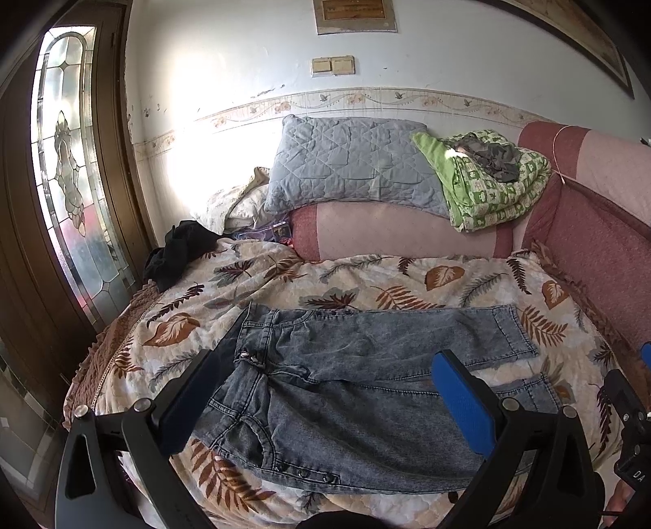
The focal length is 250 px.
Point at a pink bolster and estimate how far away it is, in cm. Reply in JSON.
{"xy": [399, 232], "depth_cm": 76.2}
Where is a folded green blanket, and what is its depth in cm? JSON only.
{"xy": [492, 183], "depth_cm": 58.0}
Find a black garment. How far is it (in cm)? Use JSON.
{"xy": [179, 252], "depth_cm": 75.8}
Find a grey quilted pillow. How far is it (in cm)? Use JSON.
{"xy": [349, 162], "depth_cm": 71.9}
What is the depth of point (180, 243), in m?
0.771
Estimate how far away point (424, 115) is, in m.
0.787
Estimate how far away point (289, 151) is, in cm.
76.5
